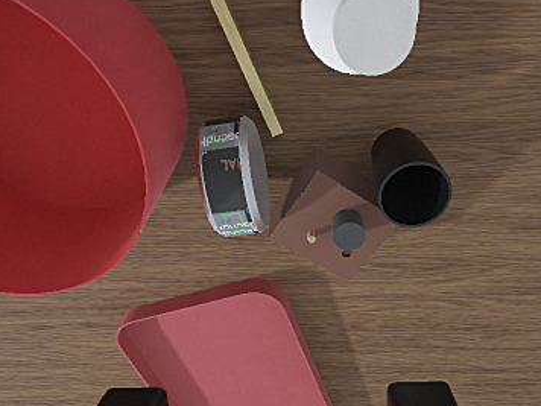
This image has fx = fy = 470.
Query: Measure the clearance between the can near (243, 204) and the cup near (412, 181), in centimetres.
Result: Roughly 8.1 cm.
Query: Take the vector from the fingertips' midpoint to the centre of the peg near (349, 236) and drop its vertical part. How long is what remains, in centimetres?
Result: Roughly 10.1 cm.
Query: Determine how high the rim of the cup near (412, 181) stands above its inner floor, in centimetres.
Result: Roughly 7.1 cm.
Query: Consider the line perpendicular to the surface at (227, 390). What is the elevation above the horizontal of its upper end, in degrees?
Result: Roughly 90°.
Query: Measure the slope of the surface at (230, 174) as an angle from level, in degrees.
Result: Roughly 27°.
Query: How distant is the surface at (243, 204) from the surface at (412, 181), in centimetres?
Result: Roughly 14.2 cm.
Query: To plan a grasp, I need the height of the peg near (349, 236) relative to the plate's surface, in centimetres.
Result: Roughly 2.0 cm.
